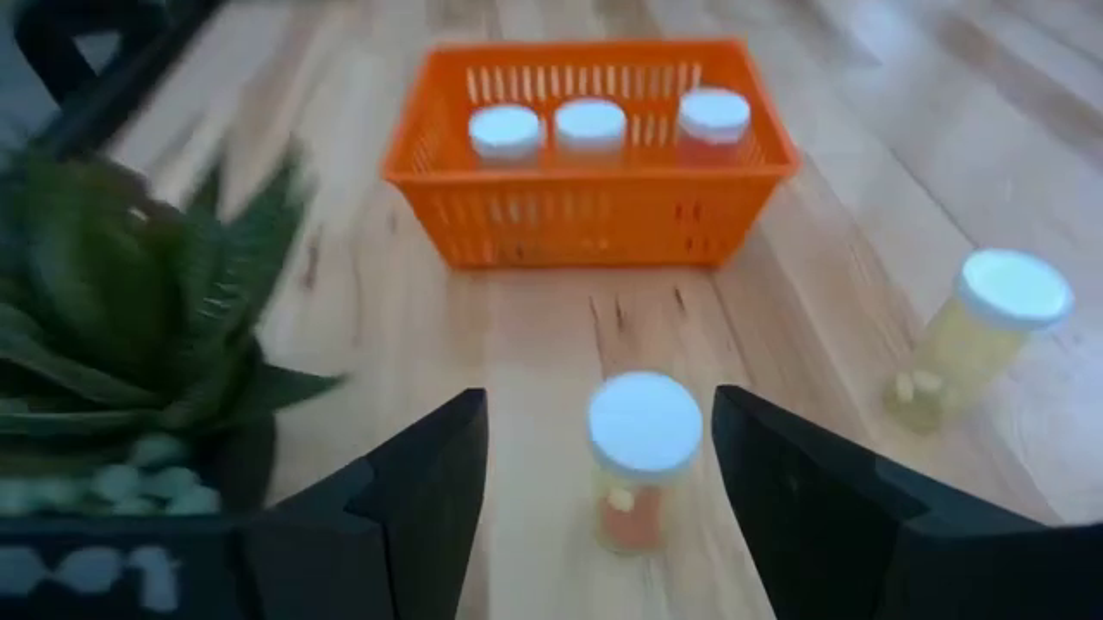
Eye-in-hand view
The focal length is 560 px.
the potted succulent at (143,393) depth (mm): 118
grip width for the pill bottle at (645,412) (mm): 20
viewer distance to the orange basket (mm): 215
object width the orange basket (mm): 150
